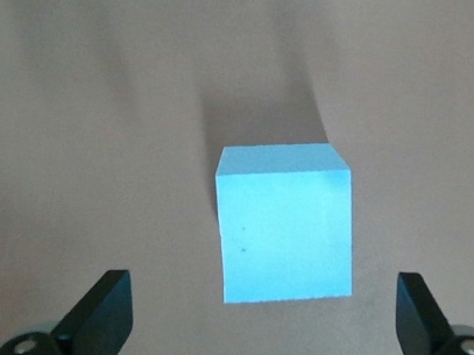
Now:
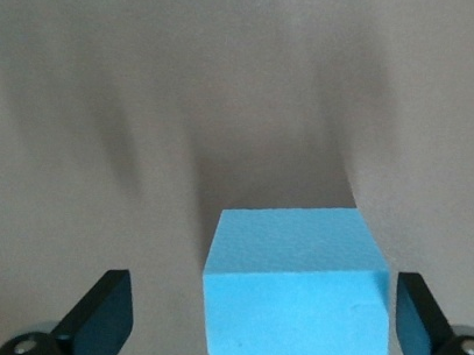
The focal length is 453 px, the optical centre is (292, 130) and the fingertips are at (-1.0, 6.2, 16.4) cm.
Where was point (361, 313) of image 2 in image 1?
[331, 203]
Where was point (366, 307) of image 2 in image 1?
[334, 198]
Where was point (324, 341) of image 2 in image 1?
[305, 225]
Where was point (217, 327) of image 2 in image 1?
[226, 216]
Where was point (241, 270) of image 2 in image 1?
[244, 172]
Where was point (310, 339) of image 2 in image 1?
[295, 223]
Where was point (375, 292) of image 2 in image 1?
[341, 187]
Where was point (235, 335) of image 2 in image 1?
[240, 222]
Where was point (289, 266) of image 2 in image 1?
[278, 170]
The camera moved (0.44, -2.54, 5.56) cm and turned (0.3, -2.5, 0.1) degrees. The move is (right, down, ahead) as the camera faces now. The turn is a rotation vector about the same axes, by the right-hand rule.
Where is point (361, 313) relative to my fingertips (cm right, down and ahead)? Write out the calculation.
In image 1: (331, 203)
Lens distortion: small
Corrected for the turn = (331, 203) rotated by (-0.3, 2.5, -0.1) degrees = (351, 206)
Shift in y = 206 - 313 = -107 px
Pixels from centre = 206 - 130 = 76 px
Depth = (focal length * move down - pixels from centre * move ahead) / shift = (453 * (-2.54) - 76 * 5.56) / (-107) = (-1150.62 - 422.56) / (-107) = -1573.18 / (-107) = 14.7 cm
Right of the camera = (x - centre x) * depth / focal length = (361 - 292) * 14.7 / 453 = 2.2 cm
Down from the camera = (y - centre y) * depth / focal length = (313 - 130) * 14.7 / 453 = 5.9 cm
Offset = (right, down, depth) - fingertips = (2.2, 5.9, 14.7) - (-1.0, 6.2, 16.4) = (3.2, -0.3, -1.7) cm
Would the fingertips close on that exact spot? maybe
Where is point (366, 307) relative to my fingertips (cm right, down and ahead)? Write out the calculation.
In image 1: (334, 198)
Lens distortion: small
Corrected for the turn = (334, 198) rotated by (-0.3, 2.5, -0.1) degrees = (354, 201)
Shift in y = 201 - 307 = -106 px
Pixels from centre = 201 - 130 = 71 px
Depth = (focal length * move down - pixels from centre * move ahead) / shift = (453 * (-2.54) - 71 * 5.56) / (-106) = (-1150.62 - 394.76) / (-106) = -1545.38 / (-106) = 14.6 cm
Right of the camera = (x - centre x) * depth / focal length = (366 - 292) * 14.6 / 453 = 2.4 cm
Down from the camera = (y - centre y) * depth / focal length = (307 - 130) * 14.6 / 453 = 5.7 cm
Offset = (right, down, depth) - fingertips = (2.4, 5.7, 14.6) - (-1.0, 6.2, 16.4) = (3.4, -0.5, -1.8) cm
Would the fingertips close on that exact spot? maybe
